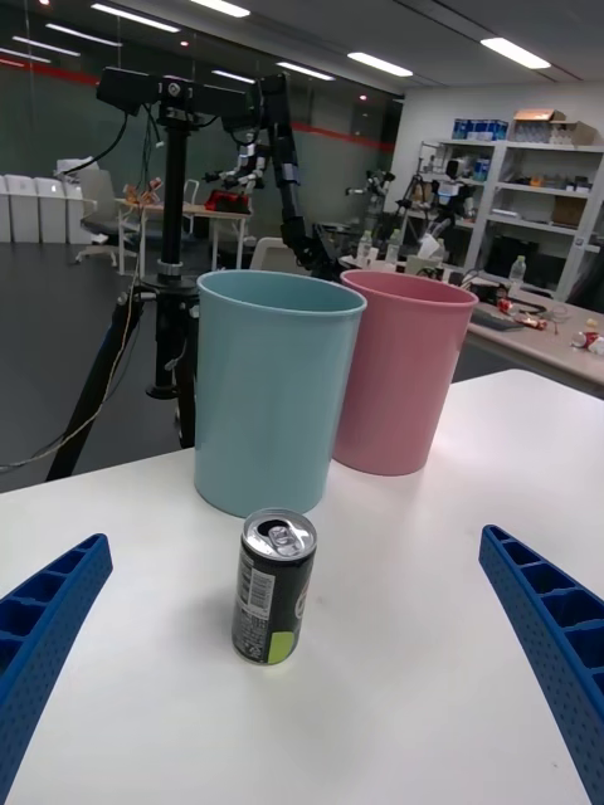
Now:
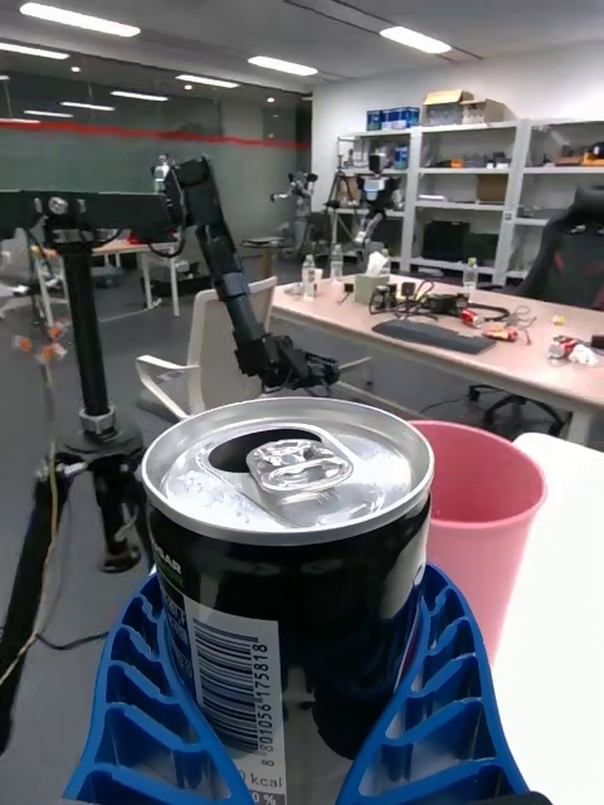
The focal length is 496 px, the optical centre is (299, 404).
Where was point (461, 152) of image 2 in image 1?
[542, 172]
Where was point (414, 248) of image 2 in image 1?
[479, 261]
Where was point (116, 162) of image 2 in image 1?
[206, 136]
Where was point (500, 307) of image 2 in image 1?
[538, 305]
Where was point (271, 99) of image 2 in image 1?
[363, 97]
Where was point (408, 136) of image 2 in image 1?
[492, 149]
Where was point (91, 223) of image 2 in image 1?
[194, 108]
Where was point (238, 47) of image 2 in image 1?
[340, 41]
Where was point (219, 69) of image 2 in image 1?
[317, 60]
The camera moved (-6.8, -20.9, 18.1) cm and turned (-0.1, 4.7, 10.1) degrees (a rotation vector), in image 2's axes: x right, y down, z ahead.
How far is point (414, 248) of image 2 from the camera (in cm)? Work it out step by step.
Match in image 1: (479, 261)
Lens distortion: small
Corrected for the turn = (479, 261) rotated by (0.1, -4.7, -10.1) degrees = (408, 238)
Disparity in y = 238 - 248 = -10 px
Pixels from centre = 238 - 404 = -166 px
Depth = (focal length * move down - pixels from centre * move ahead) / disparity = (496 * (-20.9) - (-166) * 18.1) / (-10) = (-10366.4 - (-3004.6)) / (-10) = -7361.8 / (-10) = 736.2 cm
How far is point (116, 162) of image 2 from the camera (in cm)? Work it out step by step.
Match in image 1: (206, 136)
Lens distortion: small
Corrected for the turn = (206, 136) rotated by (0.1, -4.7, -10.1) degrees = (116, 153)
Disparity in y = 153 - 162 = -9 px, too small to triangulate
Estimated depth: about 657.4 cm
